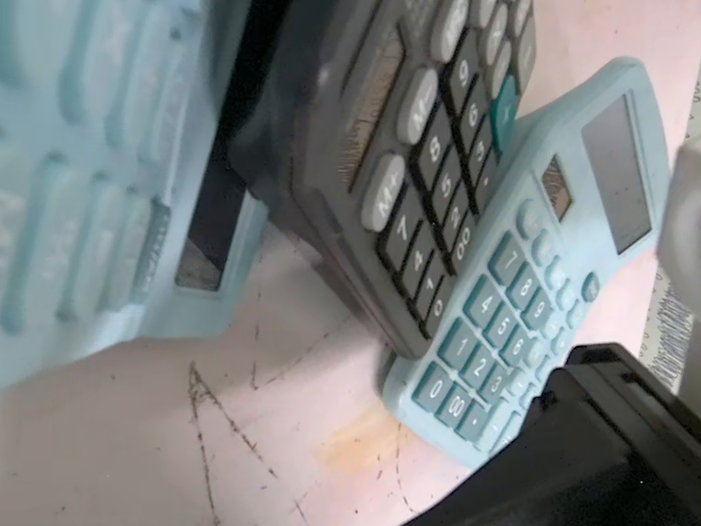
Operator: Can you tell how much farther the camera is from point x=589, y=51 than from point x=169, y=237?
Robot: 7.6 in
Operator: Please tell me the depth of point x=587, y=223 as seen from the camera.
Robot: 10.9 in
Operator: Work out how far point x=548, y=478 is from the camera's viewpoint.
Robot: 5.6 in
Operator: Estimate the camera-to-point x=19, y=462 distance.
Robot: 4.8 in
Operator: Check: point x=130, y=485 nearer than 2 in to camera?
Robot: no
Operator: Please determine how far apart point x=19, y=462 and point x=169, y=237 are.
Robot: 2.2 in
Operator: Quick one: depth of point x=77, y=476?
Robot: 5.3 in
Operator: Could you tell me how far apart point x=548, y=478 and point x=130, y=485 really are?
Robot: 3.8 in
